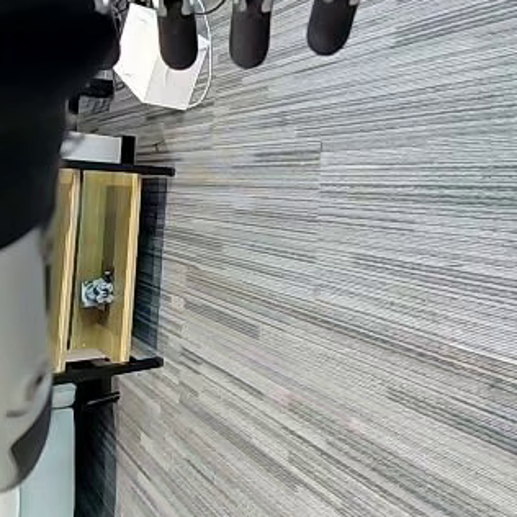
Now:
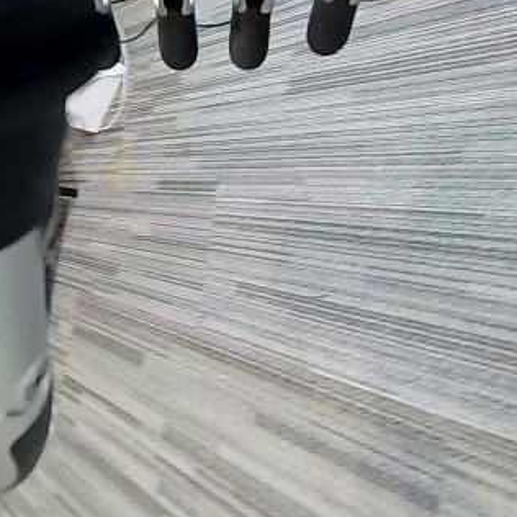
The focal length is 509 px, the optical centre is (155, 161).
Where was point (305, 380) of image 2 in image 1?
[442, 354]
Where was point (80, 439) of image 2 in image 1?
[204, 408]
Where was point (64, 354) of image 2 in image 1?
[178, 327]
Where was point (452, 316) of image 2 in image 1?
out of view
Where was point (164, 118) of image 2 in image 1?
[255, 88]
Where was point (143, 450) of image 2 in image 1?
[268, 422]
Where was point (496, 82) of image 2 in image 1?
out of view
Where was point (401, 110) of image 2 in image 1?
out of view
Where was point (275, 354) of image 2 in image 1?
[406, 327]
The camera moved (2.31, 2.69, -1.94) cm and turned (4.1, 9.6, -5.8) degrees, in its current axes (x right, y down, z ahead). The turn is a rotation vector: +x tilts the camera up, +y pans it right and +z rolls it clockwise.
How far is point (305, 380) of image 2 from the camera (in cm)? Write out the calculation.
Same point in image 1: (442, 354)
Lens distortion: small
Without the rotation = (442, 354) rotated by (-4.1, -9.6, 5.8) degrees = (324, 404)
Shift in y = 404 - 380 = 24 px
Pixels from centre = 404 - 161 = 243 px
Depth = (focal length · move down - pixels from centre · move ahead) / shift = (509 · 2.69 - 243 · (-1.94)) / 24 = (1369.21 - (-471.42)) / 24 = 1840.63 / 24 = 76.7 cm
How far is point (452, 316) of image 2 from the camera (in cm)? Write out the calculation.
Same point in image 1: out of view, so can't triangulate
Depth by eye ≈ 63.5 cm
